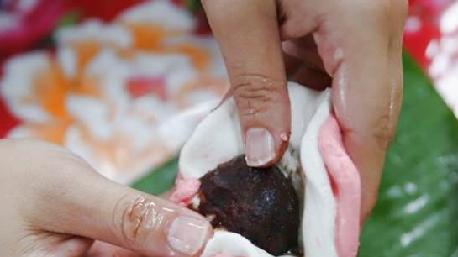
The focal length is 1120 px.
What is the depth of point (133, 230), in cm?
37.8
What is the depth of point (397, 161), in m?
0.490
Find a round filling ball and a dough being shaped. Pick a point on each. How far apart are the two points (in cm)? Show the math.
Round filling ball: at (253, 205), depth ≈ 38.1 cm
Dough being shaped: at (312, 186), depth ≈ 37.7 cm
Gap across the image ≈ 2.1 cm
Depth gap = 38.1 − 37.7 = 0.4 cm
Total distance = √(gap across the image² + depth gap²) = √(2.1² + 0.4²) = 2.1 cm
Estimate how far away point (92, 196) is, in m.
0.386
